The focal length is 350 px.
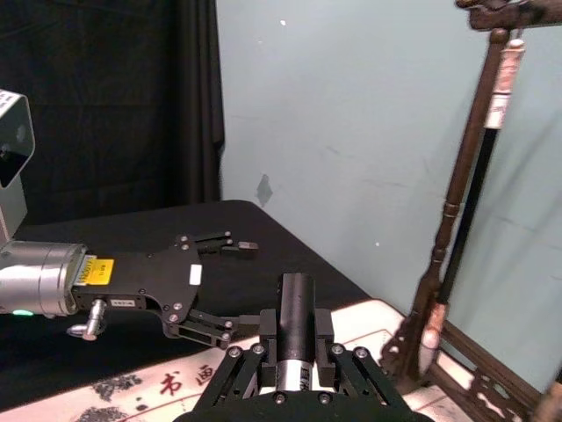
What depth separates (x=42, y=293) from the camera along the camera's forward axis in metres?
0.25

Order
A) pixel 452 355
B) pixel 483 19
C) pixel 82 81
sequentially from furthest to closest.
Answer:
pixel 82 81 > pixel 452 355 > pixel 483 19

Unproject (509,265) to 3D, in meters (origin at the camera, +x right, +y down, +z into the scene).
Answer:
(0.225, 0.052, 0.333)

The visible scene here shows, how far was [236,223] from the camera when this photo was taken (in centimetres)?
69.4

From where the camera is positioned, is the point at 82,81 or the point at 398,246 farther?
the point at 82,81

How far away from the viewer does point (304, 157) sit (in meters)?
0.61

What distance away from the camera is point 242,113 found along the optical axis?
80.2cm

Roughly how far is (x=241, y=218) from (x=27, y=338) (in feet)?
1.35

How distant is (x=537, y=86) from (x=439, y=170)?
0.386 ft

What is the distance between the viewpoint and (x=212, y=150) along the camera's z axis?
3.003 feet

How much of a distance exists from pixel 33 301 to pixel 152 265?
8.6 centimetres

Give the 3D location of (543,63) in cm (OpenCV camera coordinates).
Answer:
(22.3, -12.4, 29.0)

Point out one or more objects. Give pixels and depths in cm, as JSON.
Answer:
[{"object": "black marker", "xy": [298, 314], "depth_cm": 16.3}]

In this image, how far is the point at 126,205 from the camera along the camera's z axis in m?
0.90

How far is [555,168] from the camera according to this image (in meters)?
0.29

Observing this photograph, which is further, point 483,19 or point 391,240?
point 391,240

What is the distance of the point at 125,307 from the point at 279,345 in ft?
0.56

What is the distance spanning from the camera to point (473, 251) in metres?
0.36
